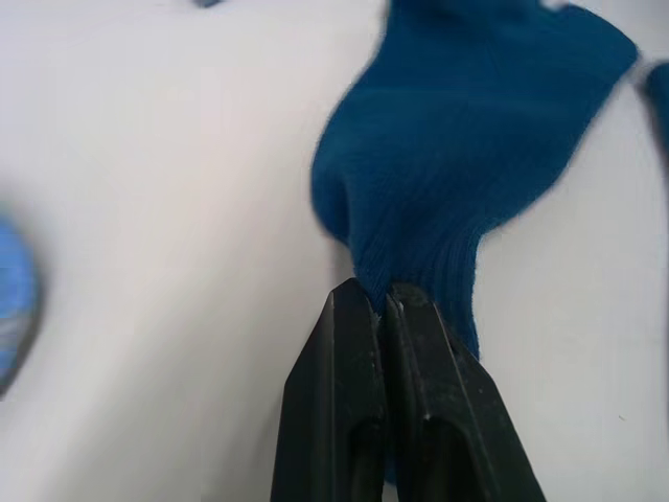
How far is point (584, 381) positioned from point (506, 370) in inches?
0.79

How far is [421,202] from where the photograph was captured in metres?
0.106

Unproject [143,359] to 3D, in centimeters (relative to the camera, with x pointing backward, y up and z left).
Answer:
(-10.3, -2.8, 4.8)

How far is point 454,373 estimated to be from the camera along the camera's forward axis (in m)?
0.063

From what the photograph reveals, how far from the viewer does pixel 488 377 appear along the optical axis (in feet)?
0.209

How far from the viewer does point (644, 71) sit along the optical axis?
158mm

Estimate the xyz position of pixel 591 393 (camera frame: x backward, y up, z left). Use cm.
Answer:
(-9.7, -3.4, -6.1)

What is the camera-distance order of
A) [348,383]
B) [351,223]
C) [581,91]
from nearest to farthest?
1. [348,383]
2. [351,223]
3. [581,91]

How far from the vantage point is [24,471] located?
90 millimetres

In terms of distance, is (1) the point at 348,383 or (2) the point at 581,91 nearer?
(1) the point at 348,383

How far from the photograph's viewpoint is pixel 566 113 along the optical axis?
136 millimetres

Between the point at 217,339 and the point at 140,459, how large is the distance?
0.031 metres

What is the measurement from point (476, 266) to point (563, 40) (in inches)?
4.40

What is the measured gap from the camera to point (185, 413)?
3.76 inches

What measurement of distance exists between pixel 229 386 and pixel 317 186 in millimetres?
59

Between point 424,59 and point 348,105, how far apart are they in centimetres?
3.8

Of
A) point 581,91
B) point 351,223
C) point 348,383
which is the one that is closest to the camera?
point 348,383

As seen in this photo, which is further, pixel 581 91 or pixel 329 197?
pixel 581 91

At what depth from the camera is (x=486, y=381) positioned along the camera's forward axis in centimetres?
6.3

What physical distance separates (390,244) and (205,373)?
0.179 feet

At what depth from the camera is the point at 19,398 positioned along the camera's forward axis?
0.322ft

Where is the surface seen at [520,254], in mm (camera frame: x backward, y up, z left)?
(-110, -2, -50)
